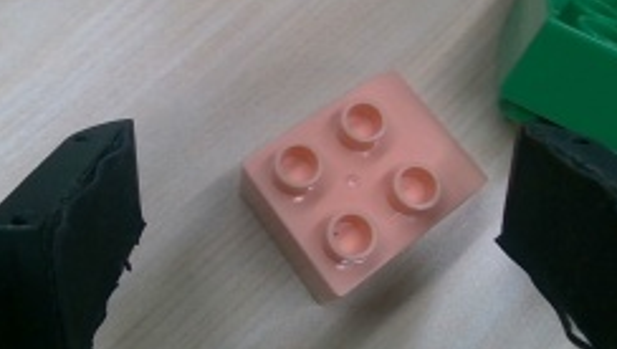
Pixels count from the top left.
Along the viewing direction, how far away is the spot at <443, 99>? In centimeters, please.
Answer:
13.8
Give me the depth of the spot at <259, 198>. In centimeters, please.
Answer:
11.1
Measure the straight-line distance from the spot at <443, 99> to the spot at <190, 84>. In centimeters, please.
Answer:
6.3
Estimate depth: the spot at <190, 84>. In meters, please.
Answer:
0.129
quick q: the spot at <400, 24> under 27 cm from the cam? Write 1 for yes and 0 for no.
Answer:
1
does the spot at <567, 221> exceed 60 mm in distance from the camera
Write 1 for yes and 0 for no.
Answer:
1
